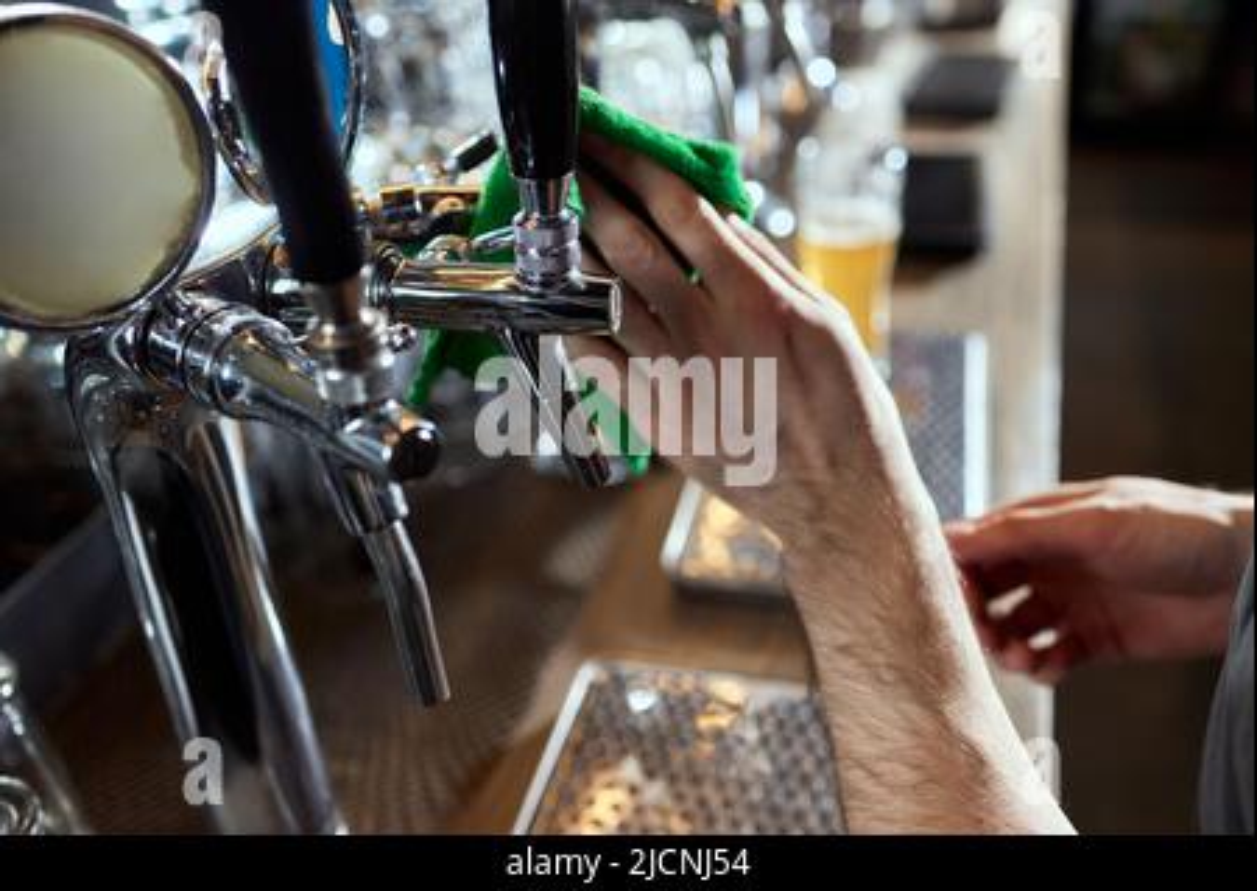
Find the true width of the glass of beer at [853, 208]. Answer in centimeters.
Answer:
7.4 cm
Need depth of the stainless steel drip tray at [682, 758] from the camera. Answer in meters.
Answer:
1.025 m
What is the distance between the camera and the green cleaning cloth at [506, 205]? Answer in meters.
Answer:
0.791 m
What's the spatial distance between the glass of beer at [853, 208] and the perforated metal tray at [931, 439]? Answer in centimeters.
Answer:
22.3 cm
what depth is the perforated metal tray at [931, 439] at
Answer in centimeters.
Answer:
126.3 cm
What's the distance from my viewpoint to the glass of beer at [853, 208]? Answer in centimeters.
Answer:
139.7 cm
